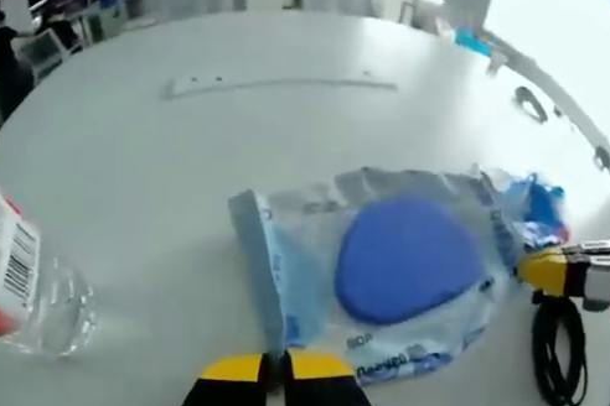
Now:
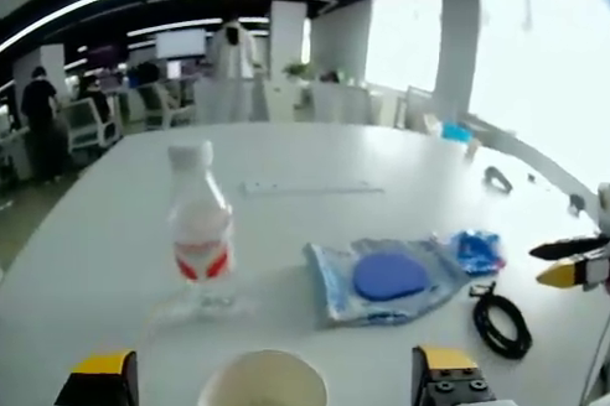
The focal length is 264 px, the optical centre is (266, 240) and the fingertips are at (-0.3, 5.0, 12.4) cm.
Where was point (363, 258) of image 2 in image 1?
[362, 211]
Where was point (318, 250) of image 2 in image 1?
[262, 208]
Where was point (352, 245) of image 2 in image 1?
[341, 183]
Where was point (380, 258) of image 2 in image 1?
[392, 213]
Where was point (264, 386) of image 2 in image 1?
out of view
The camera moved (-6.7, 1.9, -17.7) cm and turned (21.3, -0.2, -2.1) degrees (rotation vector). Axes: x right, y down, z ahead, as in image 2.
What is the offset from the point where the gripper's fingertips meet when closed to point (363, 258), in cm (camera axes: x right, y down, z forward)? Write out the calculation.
Same point in image 1: (362, 211)
Lens distortion: small
With the camera's turn undone = (362, 211) rotated by (-21.3, 0.2, 2.1) degrees = (365, 315)
Shift in y = 315 − 258 = 57 px
Pixels from centre = 315 − 240 = 75 px
Depth = (focal length × move down − pixels from centre × move ahead) ÷ shift = (264 × 1.9 − 75 × (-17.7)) ÷ 57 = (501.6 − (-1327.5)) ÷ 57 = 1829.1 ÷ 57 = 32.1 cm
Right of the camera ≈ 12.4 cm
Down from the camera ≈ 2.2 cm
From the fingertips = (right, down, depth) − fingertips = (12.4, 2.2, 32.1) − (-0.3, 5.0, 12.4) = (12.7, -2.8, 19.7) cm
Between the fingers? no
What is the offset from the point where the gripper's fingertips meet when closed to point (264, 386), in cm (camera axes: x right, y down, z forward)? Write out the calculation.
Same point in image 1: out of view, so can't triangulate
Estimated depth ≈ 16.6 cm
Right of the camera ≈ -0.1 cm
Down from the camera ≈ 10.3 cm
From the fingertips = (right, down, depth) − fingertips = (-0.1, 10.3, 16.6) − (-0.3, 5.0, 12.4) = (0.2, 5.3, 4.2) cm
Between the fingers? no
